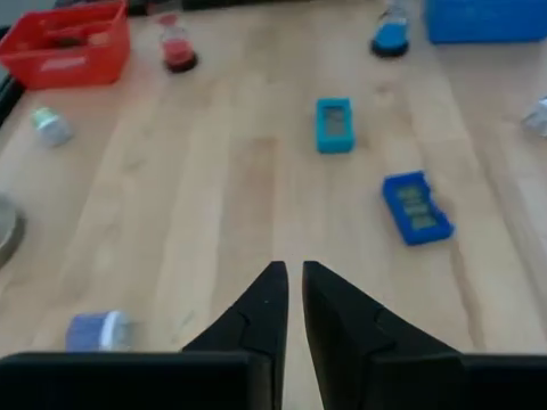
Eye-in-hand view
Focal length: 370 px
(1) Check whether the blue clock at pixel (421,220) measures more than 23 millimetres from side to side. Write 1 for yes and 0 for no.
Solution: 1
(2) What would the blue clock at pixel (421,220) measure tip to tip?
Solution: 63 millimetres
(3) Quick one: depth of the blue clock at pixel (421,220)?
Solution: 293 millimetres
